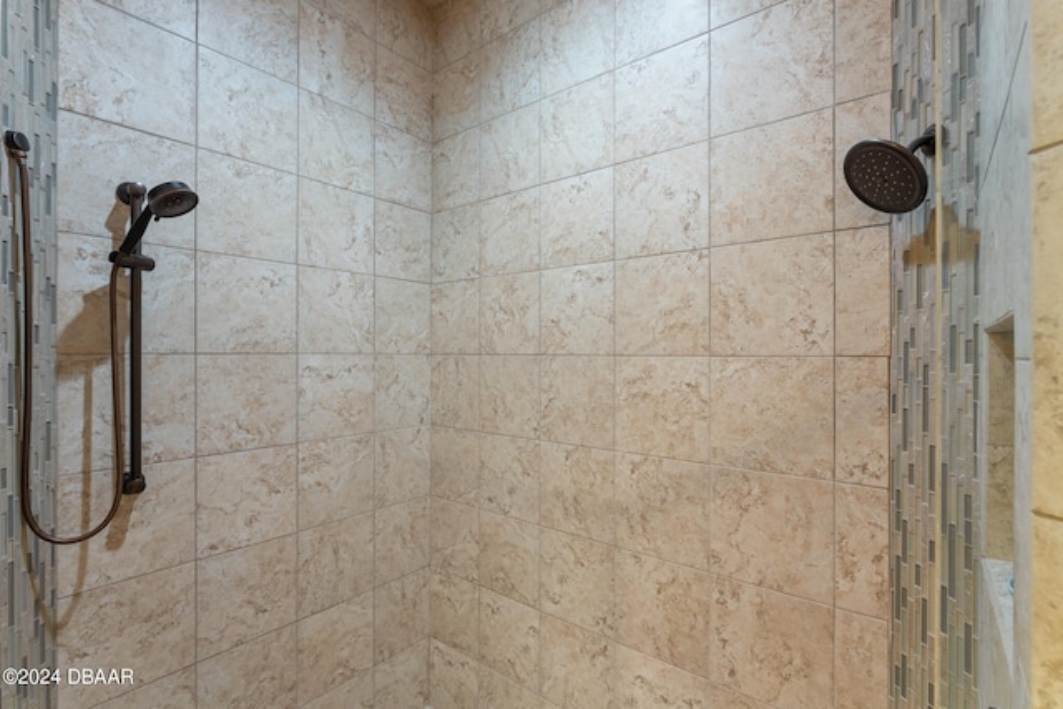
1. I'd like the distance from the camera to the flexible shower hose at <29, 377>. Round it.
About 4 feet.
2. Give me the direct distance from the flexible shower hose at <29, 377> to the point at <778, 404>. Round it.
About 6 feet.
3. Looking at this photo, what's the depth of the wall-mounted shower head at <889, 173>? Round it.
About 4 feet.
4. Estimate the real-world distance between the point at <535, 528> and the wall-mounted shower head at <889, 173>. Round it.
About 5 feet.
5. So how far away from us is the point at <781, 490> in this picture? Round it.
About 5 feet.
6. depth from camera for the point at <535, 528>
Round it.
About 7 feet.
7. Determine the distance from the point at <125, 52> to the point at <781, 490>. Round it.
About 7 feet.
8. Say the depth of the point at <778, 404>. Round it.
About 5 feet.
